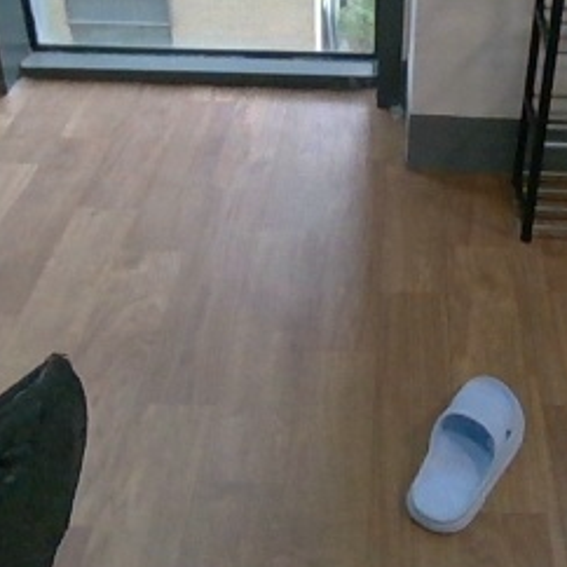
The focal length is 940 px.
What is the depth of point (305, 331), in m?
1.209
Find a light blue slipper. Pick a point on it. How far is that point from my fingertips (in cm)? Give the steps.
Where the fingertips would meet: at (453, 390), depth ≈ 10.2 cm
Light blue slipper: at (479, 432), depth ≈ 101.0 cm
Forward = object depth − fingertip depth = 101.0 − 10.2 = 90.8 cm
Right of the fingertips ≈ 10.7 cm
Down from the fingertips ≈ 23.7 cm
Total distance = √(forward² + right² + down²) = √(90.8² + 10.7² + 23.7²) = 94.5 cm
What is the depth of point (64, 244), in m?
1.380
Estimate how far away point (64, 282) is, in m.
1.306
